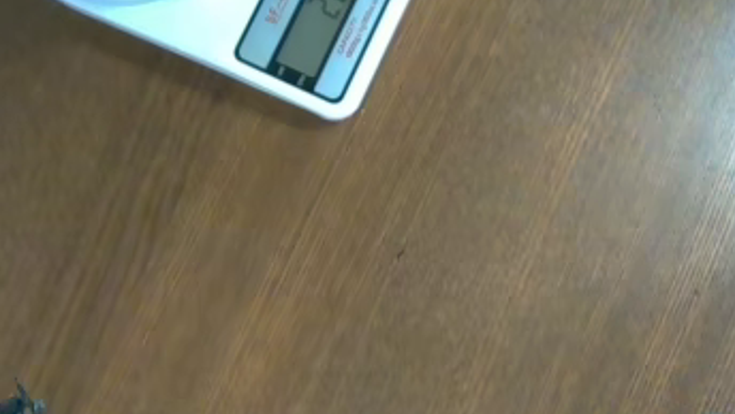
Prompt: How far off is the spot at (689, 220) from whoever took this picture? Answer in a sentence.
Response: In camera coordinates, the spot at (689, 220) has a depth of 12.6 in.

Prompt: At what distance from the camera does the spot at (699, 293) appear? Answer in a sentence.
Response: The camera is separated from the spot at (699, 293) by 12.4 in.

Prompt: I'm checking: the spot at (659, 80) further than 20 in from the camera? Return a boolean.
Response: false

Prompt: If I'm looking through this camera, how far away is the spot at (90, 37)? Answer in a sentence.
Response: The estimated depth of the spot at (90, 37) from the camera is 14.1 in.

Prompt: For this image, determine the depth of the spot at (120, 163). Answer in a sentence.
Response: The spot at (120, 163) appears at a camera distance of 13.6 in.

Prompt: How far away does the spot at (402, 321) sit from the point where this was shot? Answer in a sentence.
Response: Relative to the camera, the spot at (402, 321) sits at a depth of 12.7 in.

